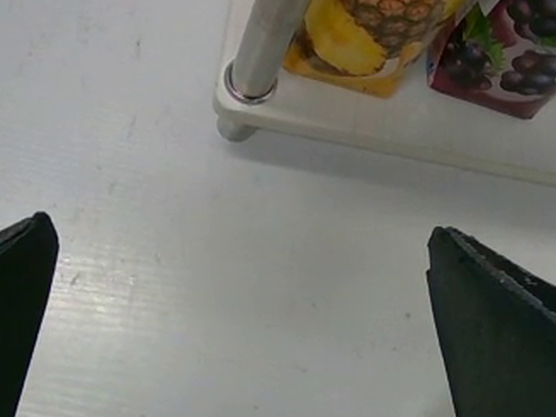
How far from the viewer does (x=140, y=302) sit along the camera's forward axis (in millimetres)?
397

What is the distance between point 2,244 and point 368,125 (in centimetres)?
28.5

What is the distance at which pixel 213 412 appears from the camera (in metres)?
0.391

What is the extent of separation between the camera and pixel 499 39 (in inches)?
13.20

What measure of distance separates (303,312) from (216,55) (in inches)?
7.07

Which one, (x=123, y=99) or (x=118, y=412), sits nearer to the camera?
(x=118, y=412)

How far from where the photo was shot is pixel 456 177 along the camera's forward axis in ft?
1.505

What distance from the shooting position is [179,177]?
1.379 ft

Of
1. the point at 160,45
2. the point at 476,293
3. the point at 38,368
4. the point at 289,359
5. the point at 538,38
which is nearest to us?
the point at 476,293

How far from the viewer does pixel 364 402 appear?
41.0 centimetres

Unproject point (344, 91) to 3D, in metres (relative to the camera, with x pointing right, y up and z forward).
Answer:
(0.039, 0.069, 0.386)

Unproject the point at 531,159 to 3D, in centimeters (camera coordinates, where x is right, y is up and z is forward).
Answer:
(15.2, 3.0, 40.1)

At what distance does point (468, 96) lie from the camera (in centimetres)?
39.0

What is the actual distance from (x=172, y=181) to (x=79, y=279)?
0.269 ft

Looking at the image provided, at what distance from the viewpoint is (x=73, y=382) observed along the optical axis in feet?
1.245

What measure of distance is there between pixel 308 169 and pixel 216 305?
10.7 cm

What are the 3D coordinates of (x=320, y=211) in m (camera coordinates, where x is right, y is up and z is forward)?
(0.027, -0.002, 0.433)

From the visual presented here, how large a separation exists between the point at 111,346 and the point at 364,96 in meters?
0.206

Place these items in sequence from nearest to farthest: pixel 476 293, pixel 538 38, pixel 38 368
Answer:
pixel 476 293
pixel 538 38
pixel 38 368

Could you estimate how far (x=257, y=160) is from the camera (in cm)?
43.3

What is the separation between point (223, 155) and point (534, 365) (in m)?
0.348

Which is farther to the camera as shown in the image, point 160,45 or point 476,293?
point 160,45

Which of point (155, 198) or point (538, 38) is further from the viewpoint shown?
point (155, 198)
